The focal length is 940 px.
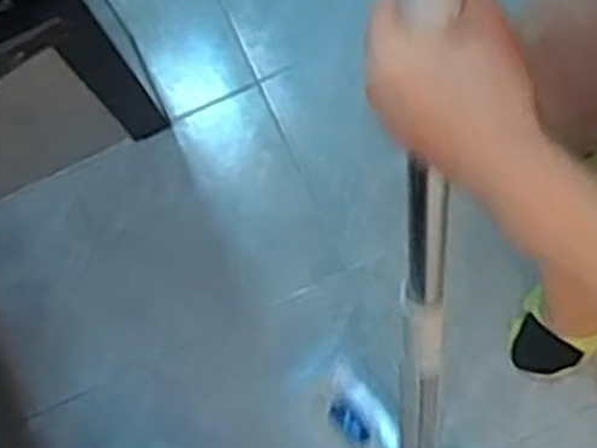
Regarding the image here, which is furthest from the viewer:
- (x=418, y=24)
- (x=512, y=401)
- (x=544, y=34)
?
(x=512, y=401)

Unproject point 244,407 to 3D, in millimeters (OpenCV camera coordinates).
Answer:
(-77, 262, 1347)

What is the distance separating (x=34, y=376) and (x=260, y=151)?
0.45 m

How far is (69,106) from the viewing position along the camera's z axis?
1184 millimetres

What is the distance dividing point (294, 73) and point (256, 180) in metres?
0.17

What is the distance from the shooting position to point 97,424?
52.16 inches

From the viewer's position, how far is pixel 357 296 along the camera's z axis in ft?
4.43

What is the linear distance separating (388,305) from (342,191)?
17.6 cm

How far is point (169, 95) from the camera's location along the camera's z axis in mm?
1388

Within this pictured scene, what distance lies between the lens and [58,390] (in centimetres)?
131.1

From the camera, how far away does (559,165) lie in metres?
0.38

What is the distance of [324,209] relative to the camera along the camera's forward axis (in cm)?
134.8

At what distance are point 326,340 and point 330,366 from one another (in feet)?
0.14

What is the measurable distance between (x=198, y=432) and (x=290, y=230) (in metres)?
0.32

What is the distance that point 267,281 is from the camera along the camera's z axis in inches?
53.14

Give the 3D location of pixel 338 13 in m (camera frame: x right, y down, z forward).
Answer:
(0.059, -0.315, 1.394)

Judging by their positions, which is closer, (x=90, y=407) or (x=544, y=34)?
(x=544, y=34)

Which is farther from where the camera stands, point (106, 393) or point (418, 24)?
point (106, 393)

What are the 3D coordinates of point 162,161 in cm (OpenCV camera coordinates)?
(-19.8, -9.1, 136.7)

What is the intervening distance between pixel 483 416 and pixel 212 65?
64.5 centimetres

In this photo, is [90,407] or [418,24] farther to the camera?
[90,407]

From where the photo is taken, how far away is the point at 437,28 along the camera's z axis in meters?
0.41

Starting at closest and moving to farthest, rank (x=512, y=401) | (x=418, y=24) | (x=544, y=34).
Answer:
(x=418, y=24)
(x=544, y=34)
(x=512, y=401)
